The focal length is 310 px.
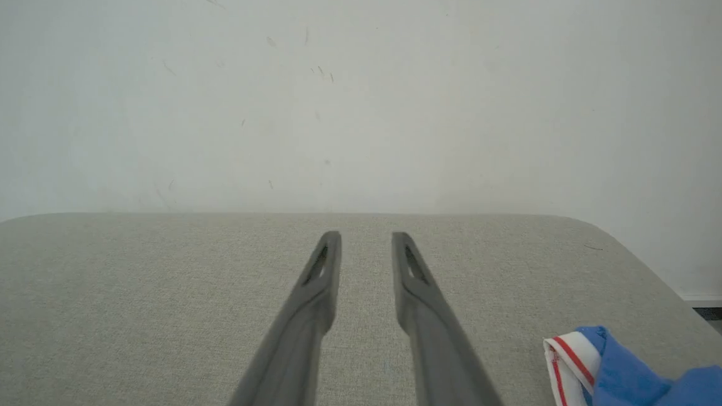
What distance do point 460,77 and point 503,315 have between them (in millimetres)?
391

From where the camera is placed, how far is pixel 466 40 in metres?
0.485

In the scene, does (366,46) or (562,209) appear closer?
(366,46)

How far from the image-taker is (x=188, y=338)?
0.268m

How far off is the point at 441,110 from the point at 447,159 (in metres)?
0.095

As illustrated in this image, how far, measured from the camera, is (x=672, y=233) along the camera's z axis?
0.602 metres

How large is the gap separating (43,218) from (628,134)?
1056 mm

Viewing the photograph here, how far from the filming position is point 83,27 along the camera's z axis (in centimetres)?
54.2

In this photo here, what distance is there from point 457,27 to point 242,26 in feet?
1.152

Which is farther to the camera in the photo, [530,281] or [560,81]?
[560,81]

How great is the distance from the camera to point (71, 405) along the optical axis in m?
0.221

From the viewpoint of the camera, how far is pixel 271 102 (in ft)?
1.866

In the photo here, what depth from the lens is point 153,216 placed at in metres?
0.531

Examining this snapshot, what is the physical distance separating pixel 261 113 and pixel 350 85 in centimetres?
17.7

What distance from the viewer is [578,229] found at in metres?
0.442

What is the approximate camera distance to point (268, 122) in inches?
23.18

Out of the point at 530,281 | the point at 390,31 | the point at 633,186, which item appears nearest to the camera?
the point at 530,281

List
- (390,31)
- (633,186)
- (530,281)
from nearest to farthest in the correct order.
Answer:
(530,281), (390,31), (633,186)

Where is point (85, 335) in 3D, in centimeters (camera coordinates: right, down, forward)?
(-24.8, 12.0, 27.4)

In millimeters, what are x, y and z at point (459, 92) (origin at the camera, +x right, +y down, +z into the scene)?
(168, -189, 524)

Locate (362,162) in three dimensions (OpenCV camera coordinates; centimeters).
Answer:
(0.2, -7.9, 60.5)

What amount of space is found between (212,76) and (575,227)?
655mm
